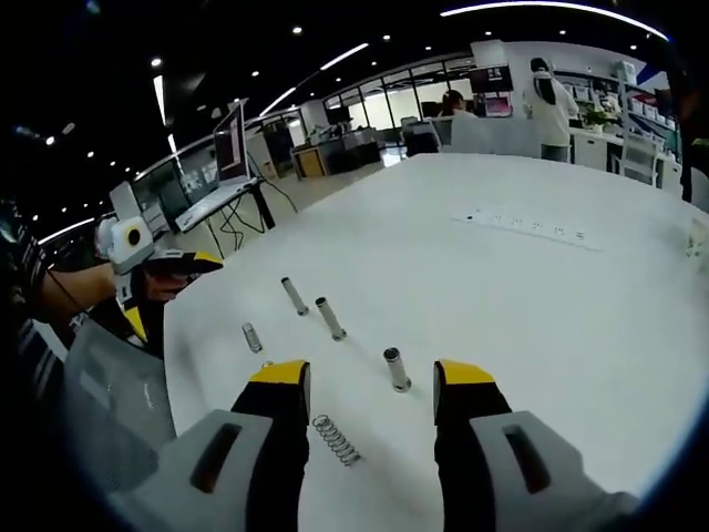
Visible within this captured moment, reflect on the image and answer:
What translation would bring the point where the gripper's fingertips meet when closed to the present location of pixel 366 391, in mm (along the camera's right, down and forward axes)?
(-1, 59, 70)

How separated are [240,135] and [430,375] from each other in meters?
0.714

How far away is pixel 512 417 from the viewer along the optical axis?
5.1 cm

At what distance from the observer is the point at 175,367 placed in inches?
10.35

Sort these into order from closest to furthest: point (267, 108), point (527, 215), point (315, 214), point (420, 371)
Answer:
1. point (420, 371)
2. point (527, 215)
3. point (315, 214)
4. point (267, 108)

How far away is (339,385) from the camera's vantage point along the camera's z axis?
208mm

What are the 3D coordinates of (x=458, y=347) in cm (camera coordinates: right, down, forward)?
(9.4, 8.4, 20.8)

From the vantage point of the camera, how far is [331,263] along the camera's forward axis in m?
0.401

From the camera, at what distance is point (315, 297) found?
1.096 ft

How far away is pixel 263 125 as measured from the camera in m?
4.737

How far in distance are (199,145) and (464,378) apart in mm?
6152

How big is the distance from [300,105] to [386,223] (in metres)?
6.186

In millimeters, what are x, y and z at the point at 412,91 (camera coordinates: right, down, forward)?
(1124, -3890, 4240)

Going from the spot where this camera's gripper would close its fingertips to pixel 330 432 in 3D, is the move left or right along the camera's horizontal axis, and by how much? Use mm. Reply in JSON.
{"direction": "left", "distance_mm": 33}

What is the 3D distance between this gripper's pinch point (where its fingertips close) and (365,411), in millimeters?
88

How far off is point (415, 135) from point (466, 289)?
15.066 ft

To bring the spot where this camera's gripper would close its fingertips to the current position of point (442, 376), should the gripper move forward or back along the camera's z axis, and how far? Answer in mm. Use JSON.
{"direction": "back", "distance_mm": 37}

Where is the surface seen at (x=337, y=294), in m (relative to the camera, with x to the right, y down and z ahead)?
(-0.037, 0.045, 0.328)

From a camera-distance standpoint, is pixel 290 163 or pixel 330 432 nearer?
pixel 330 432

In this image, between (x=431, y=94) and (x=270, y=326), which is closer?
(x=270, y=326)

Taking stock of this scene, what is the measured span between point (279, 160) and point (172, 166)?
278.0 centimetres

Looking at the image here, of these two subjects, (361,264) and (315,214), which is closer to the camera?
(361,264)

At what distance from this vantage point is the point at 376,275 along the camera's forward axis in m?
0.342

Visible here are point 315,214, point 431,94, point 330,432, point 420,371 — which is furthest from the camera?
point 431,94

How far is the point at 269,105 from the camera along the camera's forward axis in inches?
185.14

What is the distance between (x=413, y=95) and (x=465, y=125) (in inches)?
182.59

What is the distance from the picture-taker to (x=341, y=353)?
0.241m
